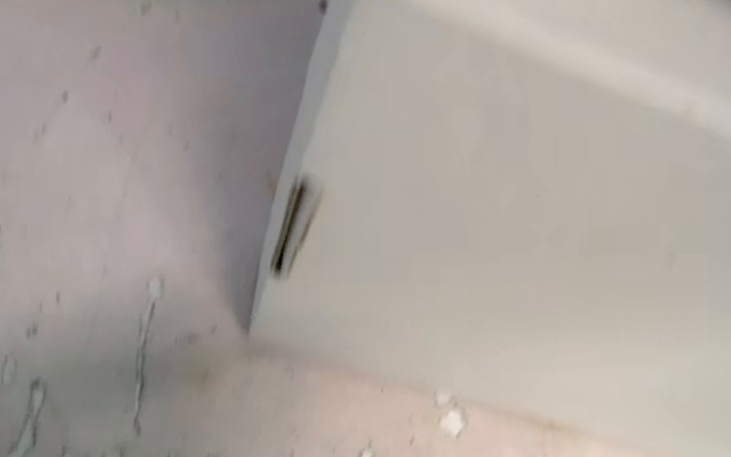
| the spot at (67, 438) camera range | 16.9 cm |
| the spot at (148, 160) / the spot at (100, 5) distance | 5.5 cm |
| distance from camera to the spot at (316, 376) | 18.8 cm |
| line length the spot at (706, 173) to the spot at (305, 424) | 13.0 cm |
